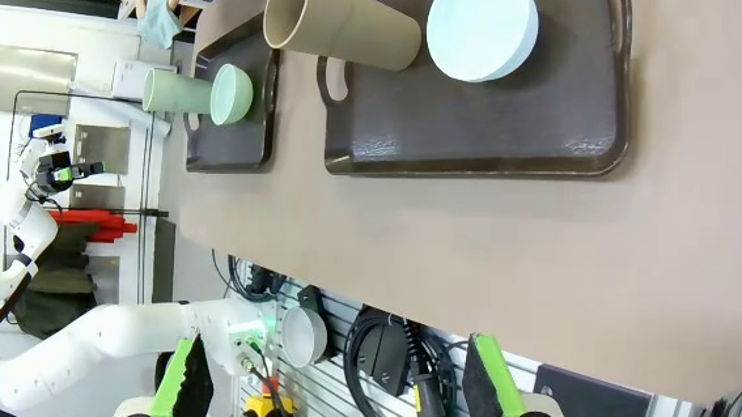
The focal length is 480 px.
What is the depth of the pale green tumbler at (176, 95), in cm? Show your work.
Real size ~ 7.3 cm
Edge pixels: (176, 111), (178, 74)
Size in pixels = sqrt((178 - 176)**2 + (111 - 74)**2) = 37 px
Distance from the camera = focal length * real size / size in pixels = 480 * 7.3 / 37 = 94.7 cm
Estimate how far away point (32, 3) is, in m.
3.33
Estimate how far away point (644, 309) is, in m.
0.31
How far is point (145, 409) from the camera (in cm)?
10.4
